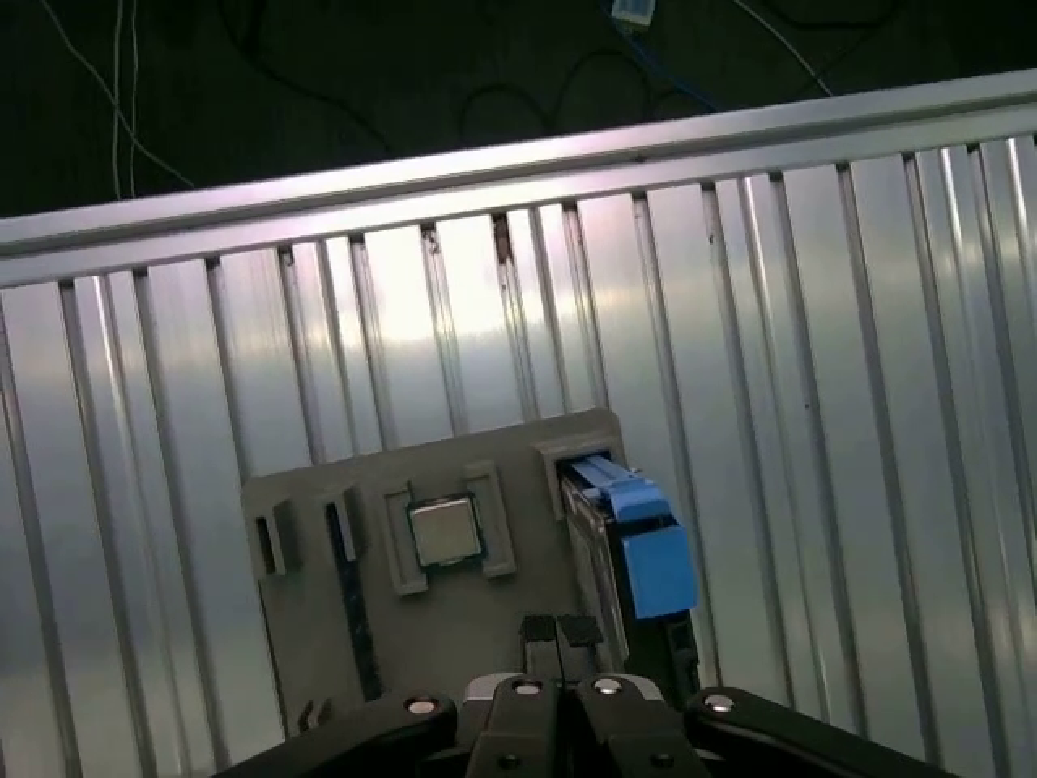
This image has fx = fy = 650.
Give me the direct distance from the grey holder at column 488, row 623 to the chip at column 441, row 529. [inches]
around 2.4 inches

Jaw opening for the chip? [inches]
around 1.3 inches

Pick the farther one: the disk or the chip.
the chip

